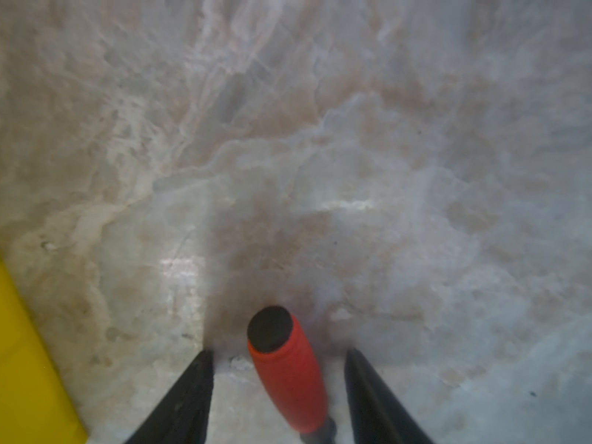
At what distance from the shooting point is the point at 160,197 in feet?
0.237

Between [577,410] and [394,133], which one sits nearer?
[394,133]

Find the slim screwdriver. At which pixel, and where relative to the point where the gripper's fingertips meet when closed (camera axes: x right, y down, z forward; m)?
(291,380), offset (0.006, -0.005, -0.018)

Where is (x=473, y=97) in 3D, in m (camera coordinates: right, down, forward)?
(0.048, -0.032, 0.071)

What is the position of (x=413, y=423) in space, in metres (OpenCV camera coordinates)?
(0.028, 0.046, 0.063)

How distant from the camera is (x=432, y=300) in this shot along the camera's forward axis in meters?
0.093

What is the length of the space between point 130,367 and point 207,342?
32mm

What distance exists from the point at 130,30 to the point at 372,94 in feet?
0.205

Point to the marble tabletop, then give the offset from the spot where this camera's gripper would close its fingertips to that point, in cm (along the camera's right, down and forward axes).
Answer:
(326,154), offset (1.6, -6.8, -2.2)

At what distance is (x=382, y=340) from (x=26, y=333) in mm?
127

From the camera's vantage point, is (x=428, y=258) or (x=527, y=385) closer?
(x=428, y=258)

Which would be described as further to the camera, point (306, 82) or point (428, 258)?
point (428, 258)

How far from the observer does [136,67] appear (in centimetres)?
6.1

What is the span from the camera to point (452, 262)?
88mm

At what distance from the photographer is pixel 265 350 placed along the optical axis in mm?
73

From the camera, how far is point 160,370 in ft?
0.312

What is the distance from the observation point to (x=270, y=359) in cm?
7.3

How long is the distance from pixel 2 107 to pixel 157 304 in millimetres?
67

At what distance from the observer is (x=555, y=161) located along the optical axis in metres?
0.078
